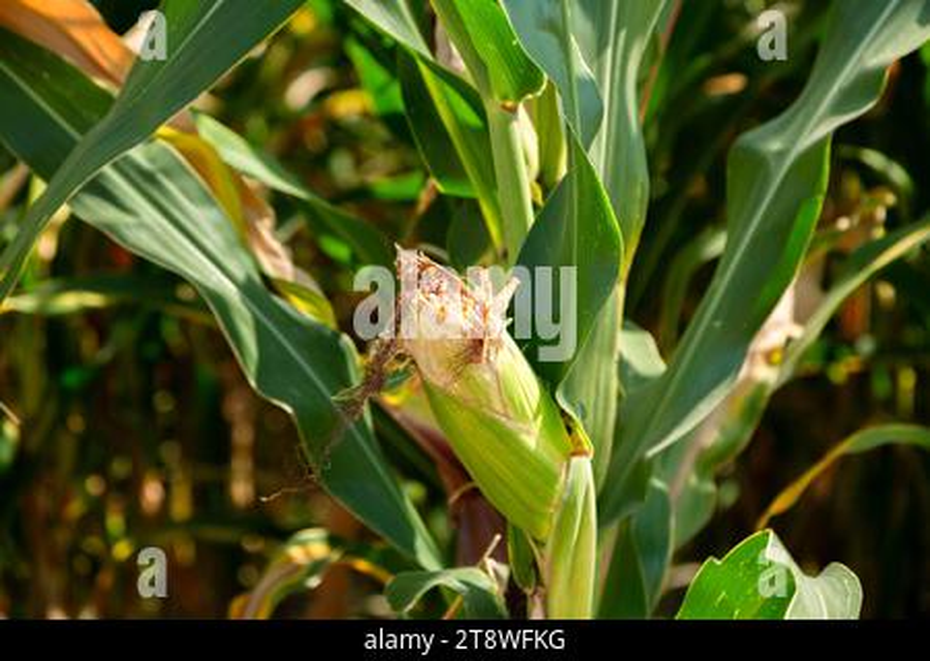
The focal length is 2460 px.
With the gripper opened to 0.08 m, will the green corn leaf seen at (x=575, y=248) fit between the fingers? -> yes
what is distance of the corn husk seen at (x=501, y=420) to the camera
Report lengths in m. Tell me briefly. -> Looks like 1.46 m.
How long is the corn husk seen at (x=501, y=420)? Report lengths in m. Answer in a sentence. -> I make the corn husk seen at (x=501, y=420) about 0.24 m.
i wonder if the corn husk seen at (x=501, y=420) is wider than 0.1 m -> no
